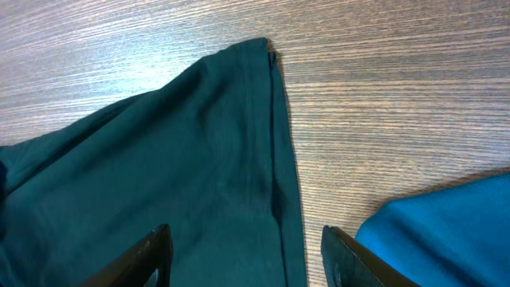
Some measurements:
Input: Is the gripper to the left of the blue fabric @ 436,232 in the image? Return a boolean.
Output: true
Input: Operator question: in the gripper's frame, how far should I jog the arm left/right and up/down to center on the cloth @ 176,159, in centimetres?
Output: 6.4 cm to the left / 3.1 cm down
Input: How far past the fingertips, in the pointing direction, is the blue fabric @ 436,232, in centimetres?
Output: 4.0 cm
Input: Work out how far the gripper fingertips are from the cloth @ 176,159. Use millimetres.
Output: 138 mm
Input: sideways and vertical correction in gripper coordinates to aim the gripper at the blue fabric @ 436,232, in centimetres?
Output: 10.5 cm to the right / 3.6 cm down
